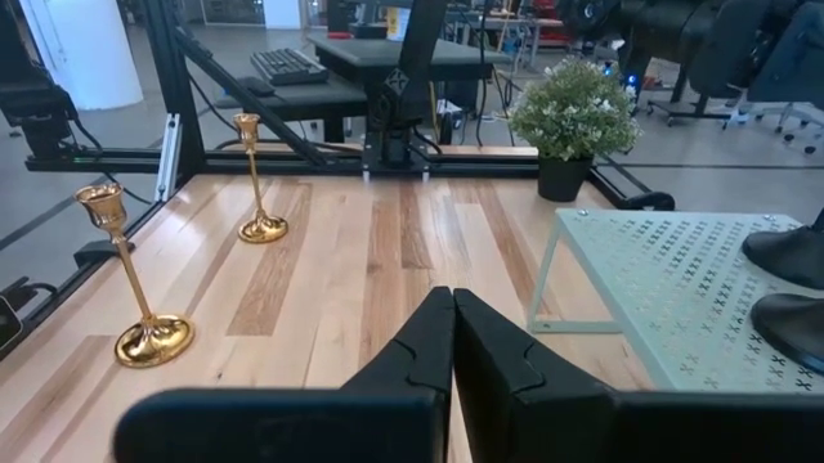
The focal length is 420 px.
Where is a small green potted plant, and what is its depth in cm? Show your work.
Position in the image: (571, 116)
Edge pixels: (531, 82), (597, 154)
Span in the image = sqrt((597 - 531)**2 + (154 - 82)**2) = 98 px
True span ~ 14.4 cm
Distance = focal length * true span / span in the image = 420 * 14.4 / 98 = 61.7 cm
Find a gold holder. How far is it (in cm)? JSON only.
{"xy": [156, 340], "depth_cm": 38.2}
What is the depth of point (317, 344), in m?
0.397
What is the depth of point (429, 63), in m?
0.649
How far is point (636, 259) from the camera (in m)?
0.300
